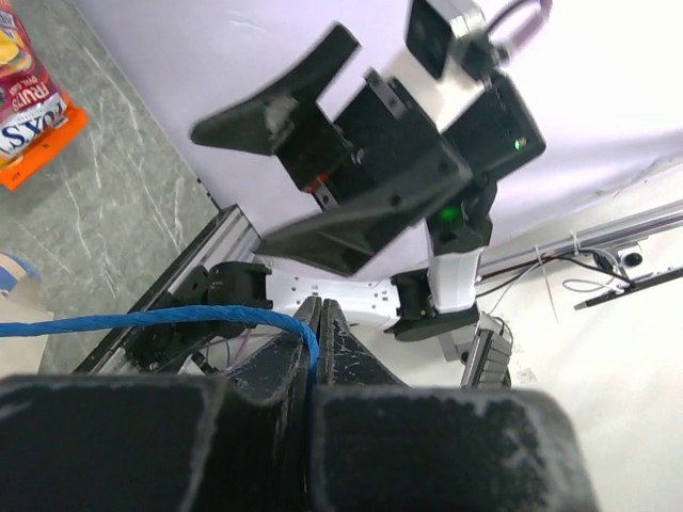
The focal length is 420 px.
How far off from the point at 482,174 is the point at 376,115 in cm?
11.3

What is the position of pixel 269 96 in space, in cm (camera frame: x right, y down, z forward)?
(-4.3, -10.0, 25.5)

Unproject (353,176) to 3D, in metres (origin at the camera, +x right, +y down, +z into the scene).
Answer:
(0.009, -0.056, 0.287)

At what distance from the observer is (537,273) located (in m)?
0.813

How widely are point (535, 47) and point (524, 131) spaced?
0.420 m

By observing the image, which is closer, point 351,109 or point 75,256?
point 351,109

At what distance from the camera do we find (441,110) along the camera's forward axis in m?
0.260

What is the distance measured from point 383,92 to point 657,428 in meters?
1.113

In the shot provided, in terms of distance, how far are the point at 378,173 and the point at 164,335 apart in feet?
1.302

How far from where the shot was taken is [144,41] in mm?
665

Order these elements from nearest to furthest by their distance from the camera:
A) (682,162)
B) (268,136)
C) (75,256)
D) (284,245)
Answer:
(284,245)
(268,136)
(75,256)
(682,162)

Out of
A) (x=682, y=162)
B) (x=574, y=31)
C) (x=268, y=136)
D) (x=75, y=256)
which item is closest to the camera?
(x=268, y=136)

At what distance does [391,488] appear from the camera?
3.2 cm

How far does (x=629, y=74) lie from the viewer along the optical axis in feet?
2.025

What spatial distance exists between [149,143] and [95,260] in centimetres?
24.0

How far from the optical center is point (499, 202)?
2.534 feet

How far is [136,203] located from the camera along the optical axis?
58.8 centimetres

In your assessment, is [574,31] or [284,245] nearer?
[284,245]

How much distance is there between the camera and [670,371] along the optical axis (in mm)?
889

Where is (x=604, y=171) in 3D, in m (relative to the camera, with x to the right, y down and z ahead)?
(0.457, -0.152, 0.716)

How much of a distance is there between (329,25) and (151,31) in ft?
0.941

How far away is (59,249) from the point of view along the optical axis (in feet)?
1.526

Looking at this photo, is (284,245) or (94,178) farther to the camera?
(94,178)
